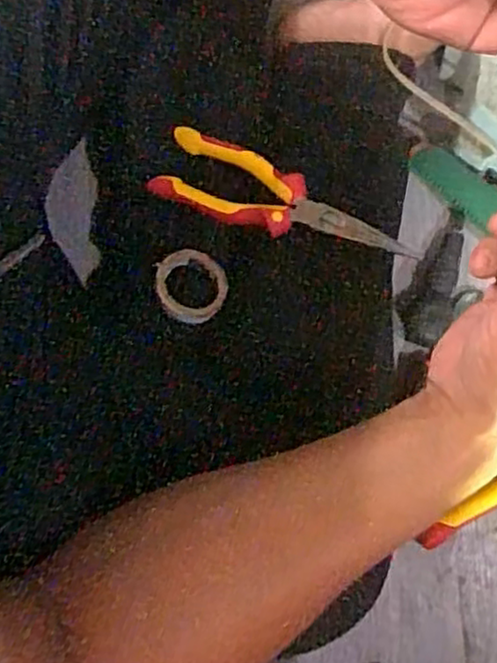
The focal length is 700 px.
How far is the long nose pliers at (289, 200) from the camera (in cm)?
49.7
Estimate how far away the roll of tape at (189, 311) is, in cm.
49.8
